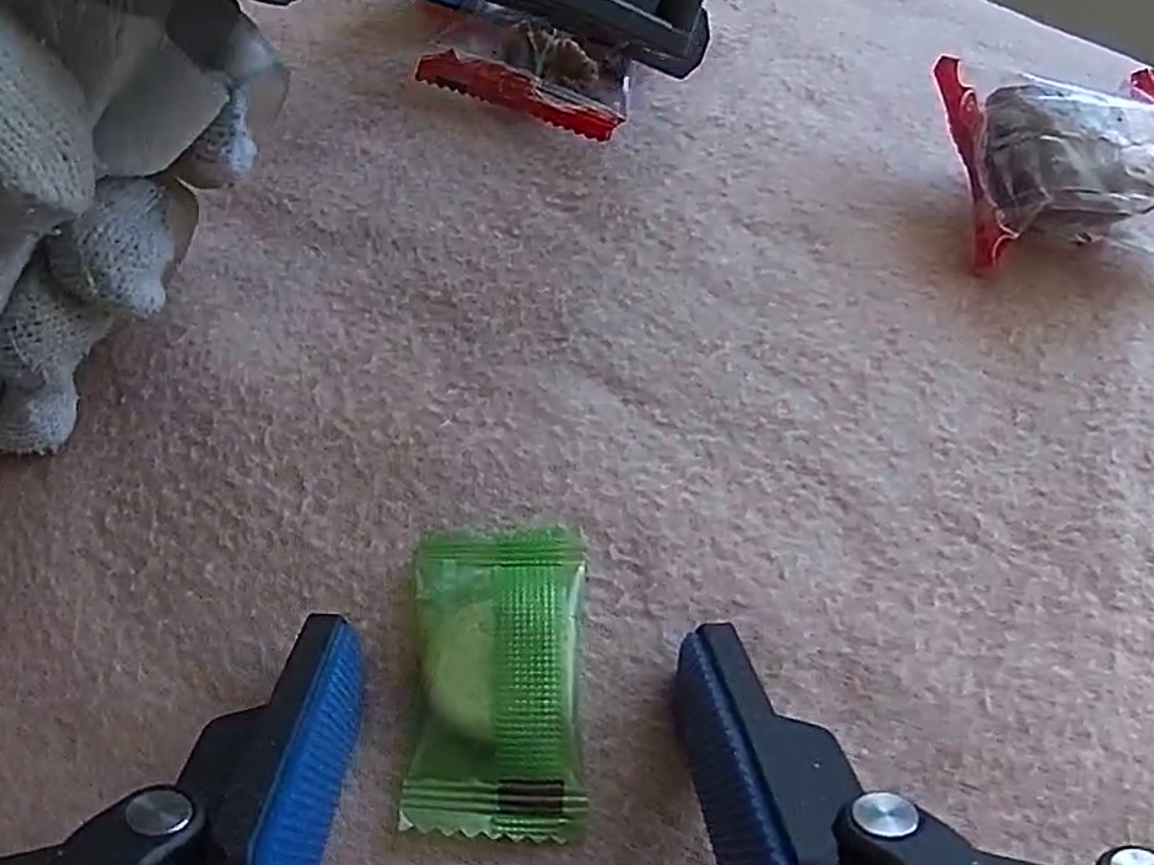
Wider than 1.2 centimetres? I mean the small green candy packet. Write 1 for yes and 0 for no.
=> 1
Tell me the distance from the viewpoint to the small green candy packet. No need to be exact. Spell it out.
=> Twelve centimetres.
